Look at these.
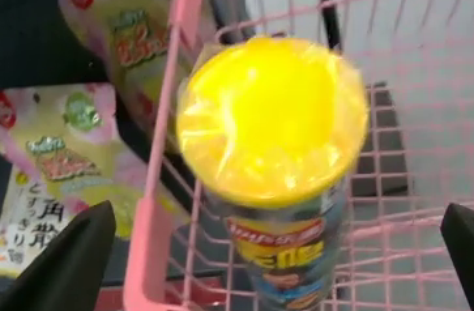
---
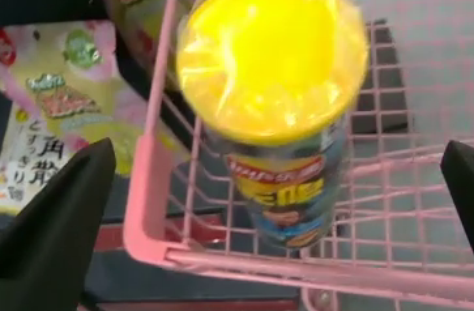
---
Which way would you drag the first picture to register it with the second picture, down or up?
Up.

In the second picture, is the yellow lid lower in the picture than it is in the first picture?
No.

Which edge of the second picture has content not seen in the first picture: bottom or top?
Bottom.

